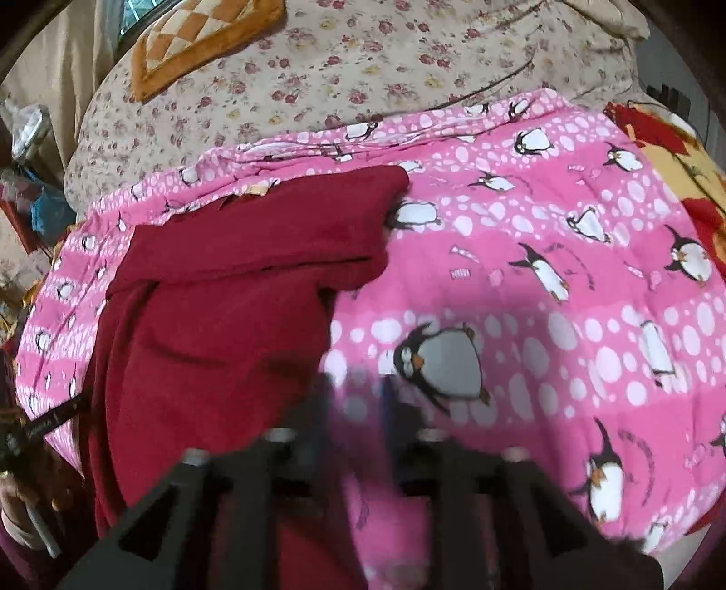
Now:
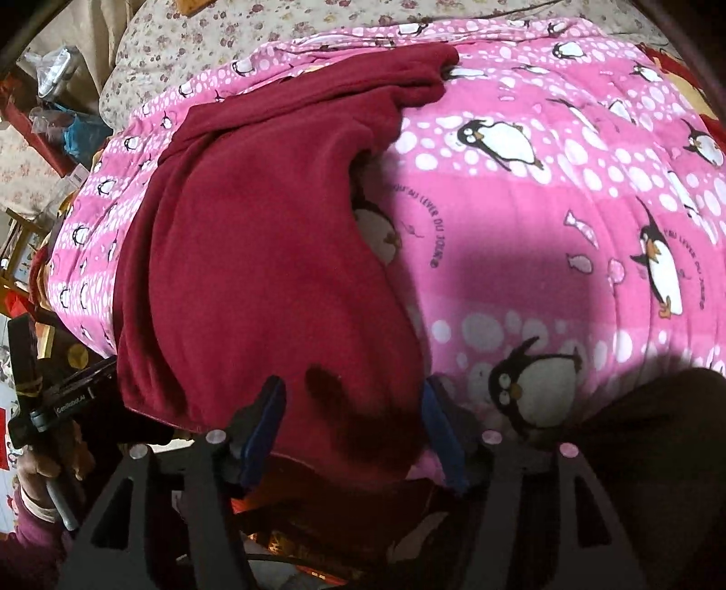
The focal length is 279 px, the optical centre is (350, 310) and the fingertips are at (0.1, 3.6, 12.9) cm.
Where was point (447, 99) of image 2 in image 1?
[388, 277]
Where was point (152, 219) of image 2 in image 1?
[104, 379]
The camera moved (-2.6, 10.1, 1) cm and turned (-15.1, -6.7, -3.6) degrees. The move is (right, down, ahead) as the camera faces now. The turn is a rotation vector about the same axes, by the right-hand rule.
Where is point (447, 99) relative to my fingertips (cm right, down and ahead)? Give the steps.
In image 1: (388, 277)
Lens distortion: too large to triangulate
Depth by eye ≈ 16.6 cm
Right of the camera ≈ 7.7 cm
Down from the camera ≈ -17.0 cm
From the fingertips = (right, down, depth) - fingertips = (7.7, -17.0, 16.6) - (0.1, 3.6, 12.9) = (7.6, -20.6, 3.7) cm
Between the fingers? no
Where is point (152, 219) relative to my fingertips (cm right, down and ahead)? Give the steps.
In image 1: (104, 379)
Lens distortion: too large to triangulate
Depth by eye ≈ 22.5 cm
Right of the camera ≈ -20.7 cm
Down from the camera ≈ -9.5 cm
From the fingertips = (right, down, depth) - fingertips = (-20.7, -9.5, 22.5) - (0.1, 3.6, 12.9) = (-20.8, -13.1, 9.6) cm
Between the fingers? no
